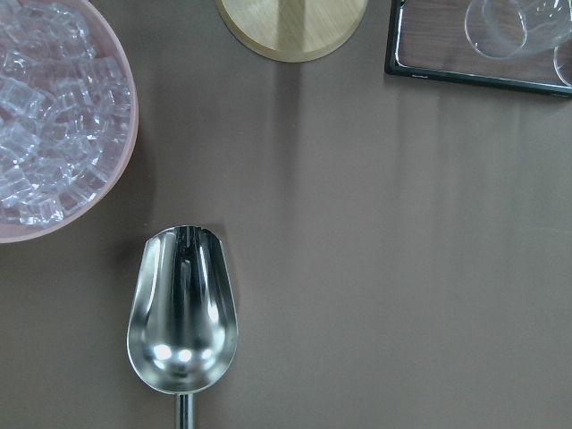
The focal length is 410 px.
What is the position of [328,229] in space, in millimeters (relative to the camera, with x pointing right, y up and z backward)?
(41, -16, -410)

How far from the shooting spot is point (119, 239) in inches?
15.57

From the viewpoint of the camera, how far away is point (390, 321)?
0.421 metres

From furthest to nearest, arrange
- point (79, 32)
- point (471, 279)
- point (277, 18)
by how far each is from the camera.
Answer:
point (471, 279), point (277, 18), point (79, 32)

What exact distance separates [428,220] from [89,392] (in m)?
0.375

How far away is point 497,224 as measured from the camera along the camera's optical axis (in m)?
0.424

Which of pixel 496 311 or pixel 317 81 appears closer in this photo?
pixel 317 81

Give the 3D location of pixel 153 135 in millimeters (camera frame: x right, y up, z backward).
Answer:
(-127, 74, -394)

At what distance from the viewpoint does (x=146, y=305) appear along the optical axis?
37.0 cm

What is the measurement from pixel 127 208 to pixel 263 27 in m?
0.214

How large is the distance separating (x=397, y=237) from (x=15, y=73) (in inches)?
14.43

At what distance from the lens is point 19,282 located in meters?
0.390

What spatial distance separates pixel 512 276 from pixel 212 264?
0.307m

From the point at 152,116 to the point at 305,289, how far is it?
0.732 feet

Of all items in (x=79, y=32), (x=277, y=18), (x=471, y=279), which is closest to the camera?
(x=79, y=32)

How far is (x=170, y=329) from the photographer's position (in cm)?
37.1

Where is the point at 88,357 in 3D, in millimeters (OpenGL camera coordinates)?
(-192, -140, -399)

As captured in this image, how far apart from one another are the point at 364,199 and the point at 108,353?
291 mm

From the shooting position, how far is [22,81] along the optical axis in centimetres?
33.3

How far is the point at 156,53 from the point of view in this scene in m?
0.389

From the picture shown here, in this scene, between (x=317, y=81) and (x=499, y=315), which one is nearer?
(x=317, y=81)

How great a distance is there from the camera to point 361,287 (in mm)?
416

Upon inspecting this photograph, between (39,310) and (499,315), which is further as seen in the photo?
(499,315)
